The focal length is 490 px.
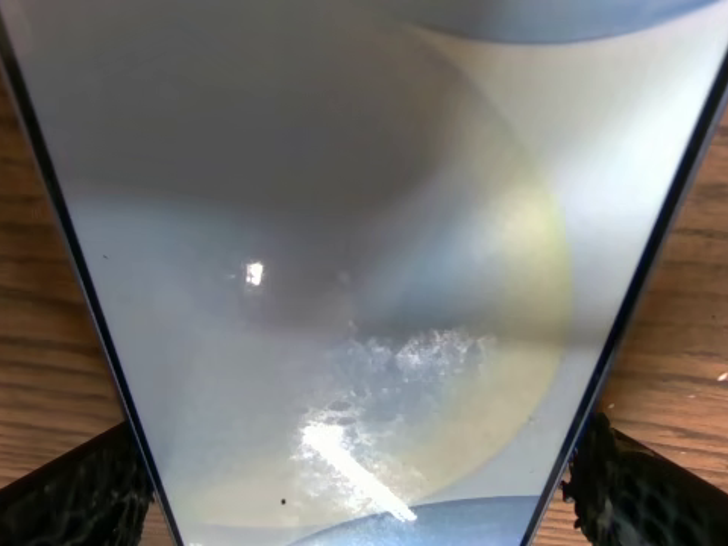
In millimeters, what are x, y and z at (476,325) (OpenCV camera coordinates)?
(17, 8, 75)

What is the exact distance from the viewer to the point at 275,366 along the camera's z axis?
7.9 centimetres

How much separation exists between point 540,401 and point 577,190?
0.128 ft

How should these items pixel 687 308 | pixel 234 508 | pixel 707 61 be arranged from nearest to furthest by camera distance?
pixel 707 61 → pixel 687 308 → pixel 234 508

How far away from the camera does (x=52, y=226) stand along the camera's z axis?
71 mm

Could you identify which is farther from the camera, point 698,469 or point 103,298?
point 698,469

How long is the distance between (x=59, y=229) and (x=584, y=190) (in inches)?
2.86

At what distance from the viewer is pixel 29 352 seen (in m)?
0.085

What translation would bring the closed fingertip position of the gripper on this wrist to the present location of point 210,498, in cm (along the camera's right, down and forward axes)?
(-3.1, 1.1, 0.2)

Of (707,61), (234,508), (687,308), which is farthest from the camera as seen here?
(234,508)

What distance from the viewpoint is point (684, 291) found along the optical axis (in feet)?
0.251

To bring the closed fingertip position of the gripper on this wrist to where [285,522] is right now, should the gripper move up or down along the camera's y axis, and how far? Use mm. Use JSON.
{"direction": "down", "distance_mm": 17}

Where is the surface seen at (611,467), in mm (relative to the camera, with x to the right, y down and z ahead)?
(44, 35, 86)

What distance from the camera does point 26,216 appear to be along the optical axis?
0.230ft

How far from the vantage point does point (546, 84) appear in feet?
0.183

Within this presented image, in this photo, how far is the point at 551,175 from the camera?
6.2cm

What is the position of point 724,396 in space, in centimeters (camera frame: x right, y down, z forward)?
(6.7, 2.3, 9.0)

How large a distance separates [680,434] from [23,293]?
122 millimetres

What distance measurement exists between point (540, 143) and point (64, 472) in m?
0.079

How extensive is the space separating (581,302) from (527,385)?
0.058 feet

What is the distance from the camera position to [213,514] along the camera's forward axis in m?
0.100

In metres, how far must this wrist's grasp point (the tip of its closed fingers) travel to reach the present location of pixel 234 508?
0.030

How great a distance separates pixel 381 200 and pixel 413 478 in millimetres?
57

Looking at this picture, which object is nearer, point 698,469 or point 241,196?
point 241,196

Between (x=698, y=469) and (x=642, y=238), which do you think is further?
(x=698, y=469)

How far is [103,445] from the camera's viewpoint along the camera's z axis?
81mm

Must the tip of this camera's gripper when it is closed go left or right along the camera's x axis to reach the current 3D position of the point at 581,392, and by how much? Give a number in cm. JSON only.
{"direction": "right", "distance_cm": 3.7}
